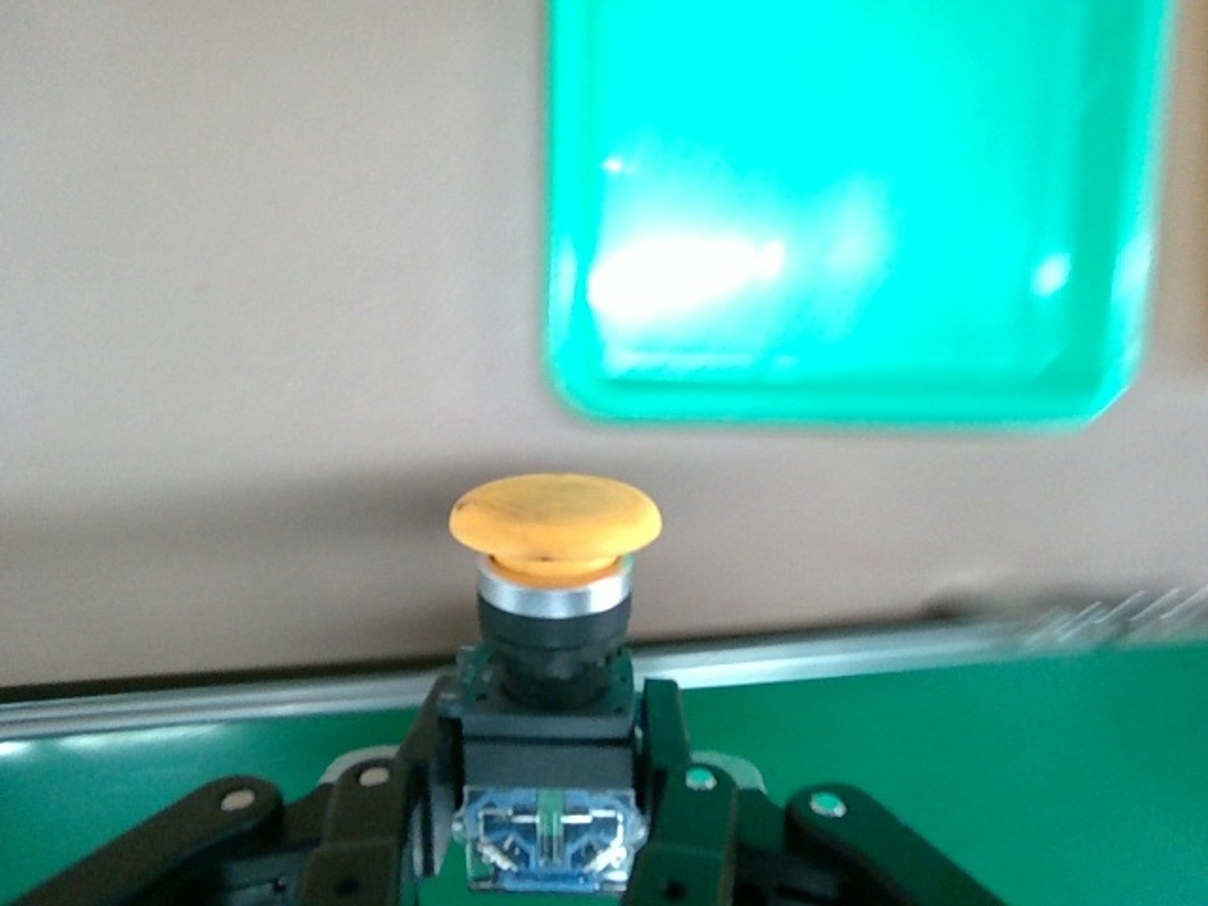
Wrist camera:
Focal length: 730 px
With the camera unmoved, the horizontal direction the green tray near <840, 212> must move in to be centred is left.
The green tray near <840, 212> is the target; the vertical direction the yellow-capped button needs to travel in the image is up.
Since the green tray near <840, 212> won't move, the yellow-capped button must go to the right in the image to meet it.
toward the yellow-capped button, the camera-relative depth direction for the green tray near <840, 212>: closer
